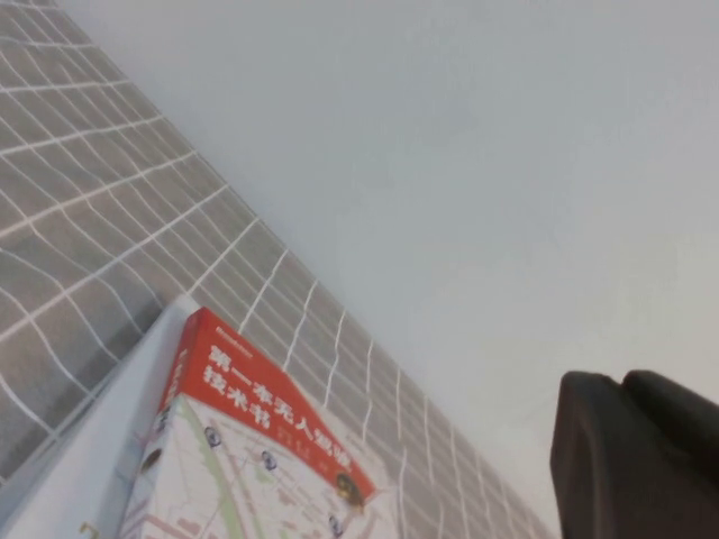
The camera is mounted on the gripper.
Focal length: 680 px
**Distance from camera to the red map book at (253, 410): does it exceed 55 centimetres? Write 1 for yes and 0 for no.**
0

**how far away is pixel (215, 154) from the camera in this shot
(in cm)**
74.9 centimetres.

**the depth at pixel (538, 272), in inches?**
29.5 inches.

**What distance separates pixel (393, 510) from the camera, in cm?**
45.3 centimetres.

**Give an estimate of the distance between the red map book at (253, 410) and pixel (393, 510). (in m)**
0.131 metres.

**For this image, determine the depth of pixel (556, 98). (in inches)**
26.8 inches.

